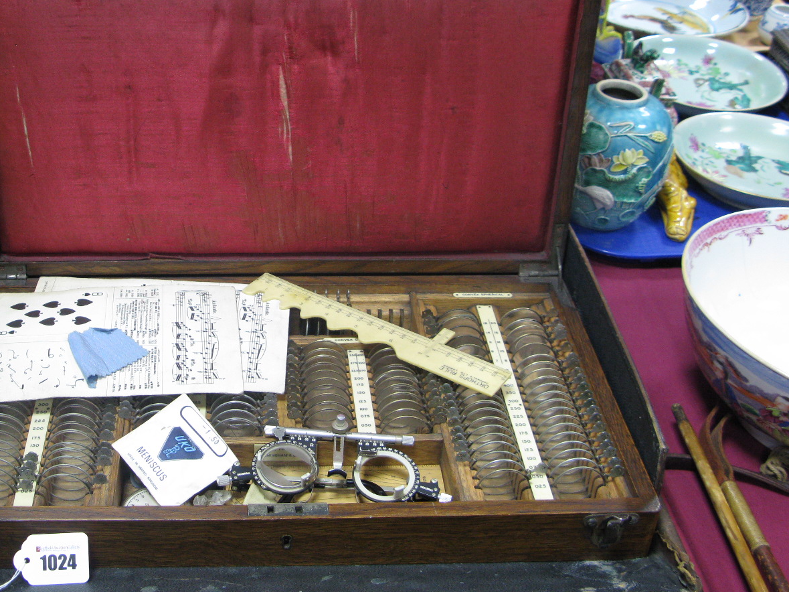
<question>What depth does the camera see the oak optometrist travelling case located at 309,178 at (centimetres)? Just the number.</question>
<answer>99.6</answer>
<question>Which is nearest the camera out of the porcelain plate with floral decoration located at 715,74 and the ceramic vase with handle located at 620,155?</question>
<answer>ceramic vase with handle</answer>
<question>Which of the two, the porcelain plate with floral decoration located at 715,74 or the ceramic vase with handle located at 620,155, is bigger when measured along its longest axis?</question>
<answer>porcelain plate with floral decoration</answer>
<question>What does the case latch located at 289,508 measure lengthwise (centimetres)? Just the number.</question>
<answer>5.2</answer>
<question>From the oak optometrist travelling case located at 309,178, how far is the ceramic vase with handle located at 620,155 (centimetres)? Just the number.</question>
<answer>29.3</answer>
